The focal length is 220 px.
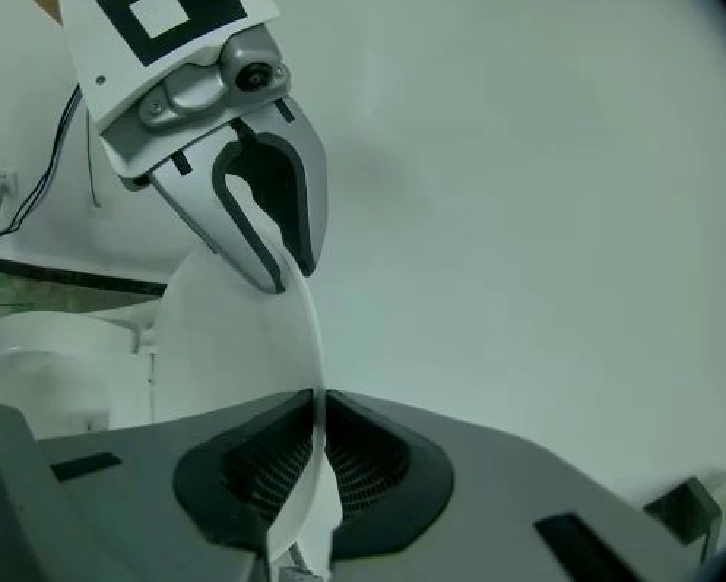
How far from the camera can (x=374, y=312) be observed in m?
0.502

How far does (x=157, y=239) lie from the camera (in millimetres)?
523

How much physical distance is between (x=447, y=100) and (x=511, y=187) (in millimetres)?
288

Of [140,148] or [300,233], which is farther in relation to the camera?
[300,233]

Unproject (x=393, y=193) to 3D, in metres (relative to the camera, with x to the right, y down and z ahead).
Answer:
(0.078, -0.229, 0.502)

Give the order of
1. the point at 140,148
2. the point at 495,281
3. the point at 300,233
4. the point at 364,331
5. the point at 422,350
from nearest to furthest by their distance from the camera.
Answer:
the point at 140,148
the point at 300,233
the point at 495,281
the point at 422,350
the point at 364,331

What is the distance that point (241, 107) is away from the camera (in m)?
0.077

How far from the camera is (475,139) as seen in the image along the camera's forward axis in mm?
393

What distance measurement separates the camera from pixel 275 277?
0.124 m

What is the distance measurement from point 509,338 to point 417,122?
1.713 feet

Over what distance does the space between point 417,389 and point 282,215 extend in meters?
0.406

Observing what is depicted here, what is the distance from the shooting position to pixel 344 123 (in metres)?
0.529

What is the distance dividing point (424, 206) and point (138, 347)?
0.631 metres

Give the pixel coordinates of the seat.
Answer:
(31, 356)

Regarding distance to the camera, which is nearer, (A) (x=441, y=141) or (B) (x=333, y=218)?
(A) (x=441, y=141)

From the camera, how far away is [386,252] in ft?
1.648

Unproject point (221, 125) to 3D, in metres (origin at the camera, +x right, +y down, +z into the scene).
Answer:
(-0.064, -0.081, 0.076)

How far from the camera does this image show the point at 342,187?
1.988 ft
